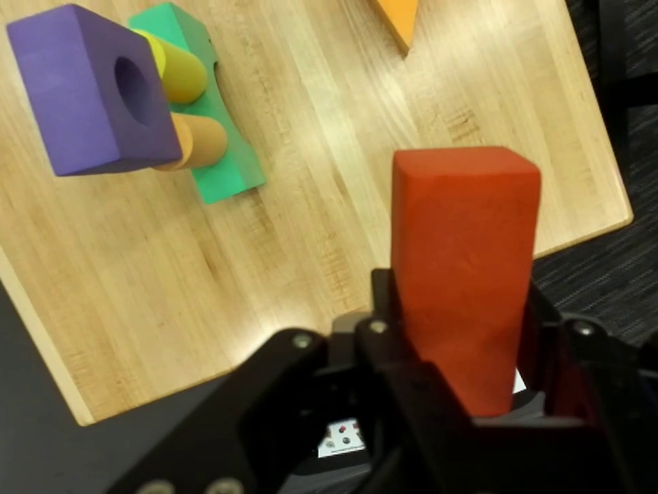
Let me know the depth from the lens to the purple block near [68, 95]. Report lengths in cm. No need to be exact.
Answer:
25
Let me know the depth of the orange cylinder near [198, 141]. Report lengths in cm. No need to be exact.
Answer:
34
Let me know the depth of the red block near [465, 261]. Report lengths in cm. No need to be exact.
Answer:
13
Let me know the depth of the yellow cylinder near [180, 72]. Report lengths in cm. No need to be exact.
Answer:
35
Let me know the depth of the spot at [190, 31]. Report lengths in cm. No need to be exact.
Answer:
41
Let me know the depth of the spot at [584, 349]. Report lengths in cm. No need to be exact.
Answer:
11
